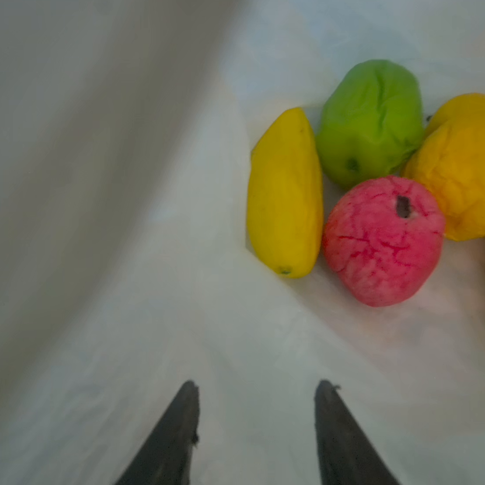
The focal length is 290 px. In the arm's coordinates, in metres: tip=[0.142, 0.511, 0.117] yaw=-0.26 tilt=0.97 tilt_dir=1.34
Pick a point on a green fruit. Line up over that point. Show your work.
Green fruit: pixel (371, 120)
Going straight down, the gripper lands at: (259, 395)
Error right in the picture ≈ 0.075 m
Error up in the picture ≈ 0.147 m
Picture right, in the arm's axes = (cos(yaw), sin(yaw)) = (cos(-0.26), sin(-0.26)) = (0.966, -0.257)
Picture up, in the arm's axes = (-sin(yaw), cos(yaw)) = (0.257, 0.966)
Move = error right × picture right + error up × picture up = 0.075 × (0.966, -0.257) + 0.147 × (0.257, 0.966) = (0.110, 0.123) m
Target = tip + move = (0.142, 0.511) + (0.110, 0.123) = (0.252, 0.634) m
Distance to move = √(0.110² + 0.123²) = 0.165 m
Lined up already (within 0.02 m)? 0.165 ≥ 0.02, so no
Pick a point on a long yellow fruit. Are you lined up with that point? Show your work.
Long yellow fruit: pixel (286, 175)
Going straight down, the gripper lands at: (259, 395)
Error right in the picture ≈ 0.021 m
Error up in the picture ≈ 0.116 m
Picture right, in the arm's axes = (cos(yaw), sin(yaw)) = (cos(-0.26), sin(-0.26)) = (0.966, -0.257)
Picture up, in the arm's axes = (-sin(yaw), cos(yaw)) = (0.257, 0.966)
Move = error right × picture right + error up × picture up = 0.021 × (0.966, -0.257) + 0.116 × (0.257, 0.966) = (0.050, 0.107) m
Target = tip + move = (0.142, 0.511) + (0.050, 0.107) = (0.192, 0.618) m
Distance to move = √(0.050² + 0.107²) = 0.118 m
Lined up (within 0.02 m)? 0.118 ≥ 0.02, so no
